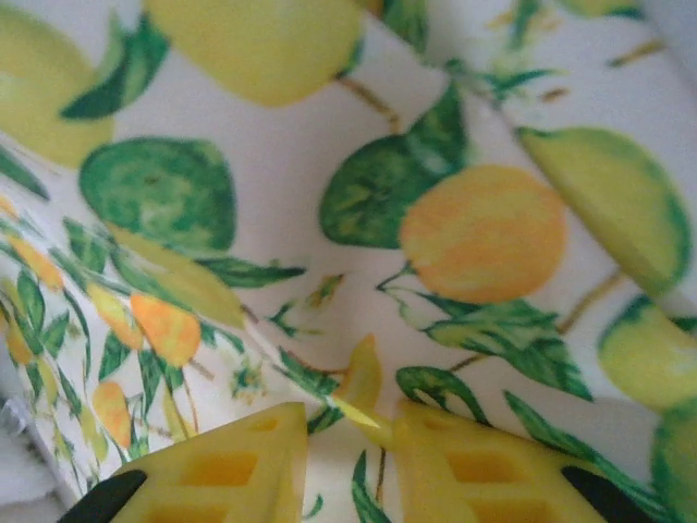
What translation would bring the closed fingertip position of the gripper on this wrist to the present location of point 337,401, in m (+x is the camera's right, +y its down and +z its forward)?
(-0.003, -0.005, -0.001)

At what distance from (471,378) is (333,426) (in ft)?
0.111

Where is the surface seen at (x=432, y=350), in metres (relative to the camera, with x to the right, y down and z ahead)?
(0.017, 0.016, 0.079)

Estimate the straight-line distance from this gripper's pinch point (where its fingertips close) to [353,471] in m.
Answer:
0.011

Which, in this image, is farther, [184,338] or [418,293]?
[184,338]

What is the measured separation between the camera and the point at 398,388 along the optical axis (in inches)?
3.40

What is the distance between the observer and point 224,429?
77mm

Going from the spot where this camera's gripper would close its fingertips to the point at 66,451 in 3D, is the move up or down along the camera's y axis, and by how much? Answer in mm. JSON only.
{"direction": "down", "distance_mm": 45}

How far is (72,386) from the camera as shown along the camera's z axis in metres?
0.155

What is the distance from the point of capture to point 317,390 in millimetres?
93

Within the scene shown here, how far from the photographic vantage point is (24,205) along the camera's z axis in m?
0.113

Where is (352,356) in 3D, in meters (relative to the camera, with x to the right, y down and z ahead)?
(0.002, 0.019, 0.088)

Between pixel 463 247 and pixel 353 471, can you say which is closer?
pixel 463 247

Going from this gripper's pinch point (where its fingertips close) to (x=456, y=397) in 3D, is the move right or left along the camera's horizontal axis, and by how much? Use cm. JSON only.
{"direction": "right", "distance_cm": 2.0}

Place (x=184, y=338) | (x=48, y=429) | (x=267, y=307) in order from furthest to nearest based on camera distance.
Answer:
(x=48, y=429)
(x=184, y=338)
(x=267, y=307)

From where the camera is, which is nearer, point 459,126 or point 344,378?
point 459,126

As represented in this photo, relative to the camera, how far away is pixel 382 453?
8.9cm

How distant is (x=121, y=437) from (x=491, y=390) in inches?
5.10

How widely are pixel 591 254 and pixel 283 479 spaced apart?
5.8cm

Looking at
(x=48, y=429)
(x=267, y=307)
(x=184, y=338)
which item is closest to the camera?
(x=267, y=307)

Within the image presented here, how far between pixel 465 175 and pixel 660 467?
0.174 feet

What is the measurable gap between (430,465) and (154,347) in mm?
85

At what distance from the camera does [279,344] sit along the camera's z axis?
0.091 metres

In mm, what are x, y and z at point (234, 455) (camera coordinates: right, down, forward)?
(-18, 32, 71)

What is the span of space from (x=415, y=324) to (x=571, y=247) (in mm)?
29

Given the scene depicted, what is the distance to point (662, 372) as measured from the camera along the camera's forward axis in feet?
0.200

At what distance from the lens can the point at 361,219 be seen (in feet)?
0.250
